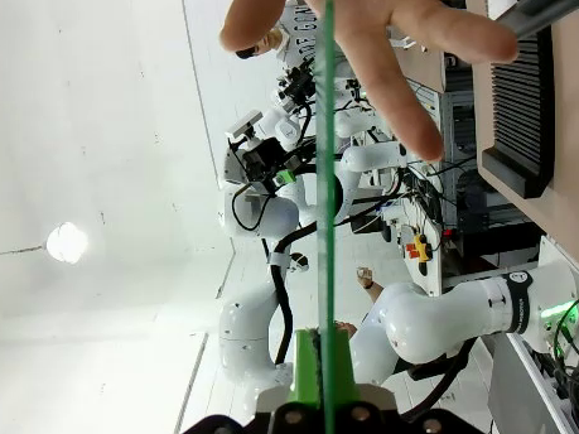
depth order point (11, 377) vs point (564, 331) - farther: Point (11, 377)
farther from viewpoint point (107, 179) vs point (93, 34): Point (107, 179)
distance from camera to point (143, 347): 12.8 feet
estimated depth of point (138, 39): 13.8 feet
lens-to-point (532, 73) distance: 1.8 feet
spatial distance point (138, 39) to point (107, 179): 5.2 feet
